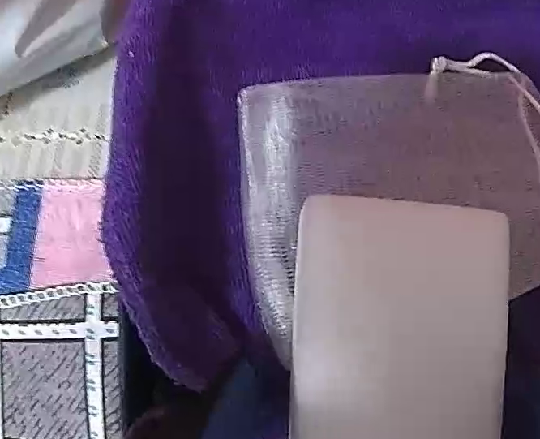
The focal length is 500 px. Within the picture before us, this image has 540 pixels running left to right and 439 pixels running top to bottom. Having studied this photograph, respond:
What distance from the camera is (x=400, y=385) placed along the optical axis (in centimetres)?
10.2

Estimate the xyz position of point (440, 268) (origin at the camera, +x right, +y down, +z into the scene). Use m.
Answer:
(0.038, 0.011, 0.106)

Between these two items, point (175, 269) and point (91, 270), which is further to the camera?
point (91, 270)

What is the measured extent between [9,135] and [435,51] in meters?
0.164

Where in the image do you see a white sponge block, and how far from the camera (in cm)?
(398, 374), 10.2 cm

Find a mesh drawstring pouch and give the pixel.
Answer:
(402,139)

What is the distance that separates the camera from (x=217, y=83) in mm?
155

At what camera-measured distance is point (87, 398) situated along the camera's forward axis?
0.467 feet

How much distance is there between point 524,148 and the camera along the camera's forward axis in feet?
0.484

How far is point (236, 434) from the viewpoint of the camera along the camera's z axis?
0.312 feet

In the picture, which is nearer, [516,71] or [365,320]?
[365,320]

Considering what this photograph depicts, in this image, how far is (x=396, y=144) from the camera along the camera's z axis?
0.494 feet

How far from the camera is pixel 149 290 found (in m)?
0.120

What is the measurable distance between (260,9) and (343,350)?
0.114m

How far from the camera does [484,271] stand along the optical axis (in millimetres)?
106

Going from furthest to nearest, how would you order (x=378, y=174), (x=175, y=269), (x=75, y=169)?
(x=75, y=169) → (x=378, y=174) → (x=175, y=269)

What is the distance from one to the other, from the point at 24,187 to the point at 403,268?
0.451 feet

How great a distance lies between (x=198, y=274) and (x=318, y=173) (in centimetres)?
4.7

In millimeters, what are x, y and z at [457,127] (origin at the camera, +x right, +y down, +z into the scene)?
(60, -30, 151)
